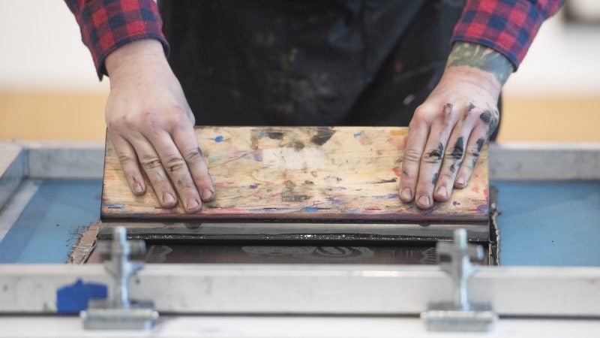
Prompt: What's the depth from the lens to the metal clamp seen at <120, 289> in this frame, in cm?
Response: 121.3

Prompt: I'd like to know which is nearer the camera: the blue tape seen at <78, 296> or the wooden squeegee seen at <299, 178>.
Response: blue tape

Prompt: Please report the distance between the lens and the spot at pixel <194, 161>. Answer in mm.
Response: 1431

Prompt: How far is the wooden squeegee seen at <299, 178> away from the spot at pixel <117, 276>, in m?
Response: 0.295

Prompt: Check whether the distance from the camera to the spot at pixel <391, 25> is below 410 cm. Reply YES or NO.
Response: YES.

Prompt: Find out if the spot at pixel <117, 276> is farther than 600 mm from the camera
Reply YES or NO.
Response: YES.

